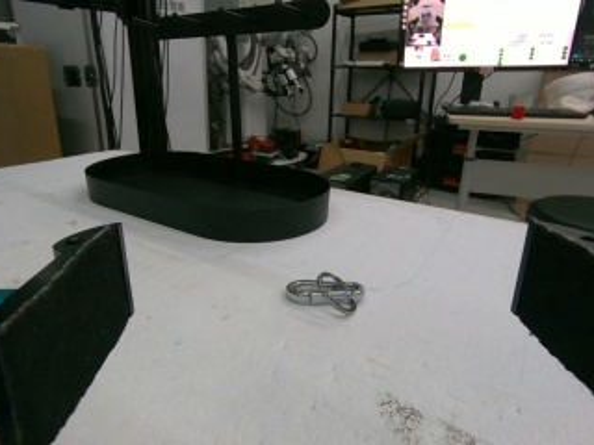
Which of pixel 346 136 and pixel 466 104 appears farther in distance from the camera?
pixel 346 136

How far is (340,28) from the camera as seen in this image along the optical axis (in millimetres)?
3341

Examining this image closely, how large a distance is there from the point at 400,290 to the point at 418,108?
302.3 centimetres

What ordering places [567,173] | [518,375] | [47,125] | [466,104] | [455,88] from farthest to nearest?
[455,88], [47,125], [466,104], [567,173], [518,375]

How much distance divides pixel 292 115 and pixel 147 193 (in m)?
3.39

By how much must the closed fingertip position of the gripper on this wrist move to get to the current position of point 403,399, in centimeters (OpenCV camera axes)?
(4.5, 7.2, 7.1)

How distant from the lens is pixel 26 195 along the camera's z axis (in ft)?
1.47

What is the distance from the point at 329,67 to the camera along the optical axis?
342.0cm

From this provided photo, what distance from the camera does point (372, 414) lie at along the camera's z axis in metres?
0.17

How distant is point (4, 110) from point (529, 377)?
2.18 meters

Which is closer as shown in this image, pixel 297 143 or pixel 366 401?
pixel 366 401

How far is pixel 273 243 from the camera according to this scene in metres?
0.34

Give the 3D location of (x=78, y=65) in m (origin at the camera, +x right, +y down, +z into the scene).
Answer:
(-1.173, -0.845, 2.100)

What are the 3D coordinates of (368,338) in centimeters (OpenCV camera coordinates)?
(3.9, 6.4, 22.5)

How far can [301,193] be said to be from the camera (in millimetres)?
456

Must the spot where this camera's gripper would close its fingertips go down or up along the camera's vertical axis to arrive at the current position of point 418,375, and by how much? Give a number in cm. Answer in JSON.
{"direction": "down", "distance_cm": 6.6}

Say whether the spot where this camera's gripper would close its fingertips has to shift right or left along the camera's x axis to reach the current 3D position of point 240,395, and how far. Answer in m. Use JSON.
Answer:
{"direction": "left", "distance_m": 0.029}

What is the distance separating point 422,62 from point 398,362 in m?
1.70

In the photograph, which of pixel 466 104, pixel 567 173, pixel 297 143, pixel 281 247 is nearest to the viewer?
pixel 281 247

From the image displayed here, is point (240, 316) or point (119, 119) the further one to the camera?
point (119, 119)

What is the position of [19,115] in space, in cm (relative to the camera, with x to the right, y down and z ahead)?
(-128.9, -49.7, 179.7)

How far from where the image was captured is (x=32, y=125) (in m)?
1.85

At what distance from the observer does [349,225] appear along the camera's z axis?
1.270 feet

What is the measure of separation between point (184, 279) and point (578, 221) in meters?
1.06

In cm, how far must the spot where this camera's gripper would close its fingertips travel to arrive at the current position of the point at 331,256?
21.1

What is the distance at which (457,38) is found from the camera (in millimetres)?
1587

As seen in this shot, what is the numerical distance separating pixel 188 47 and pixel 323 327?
9.198 feet
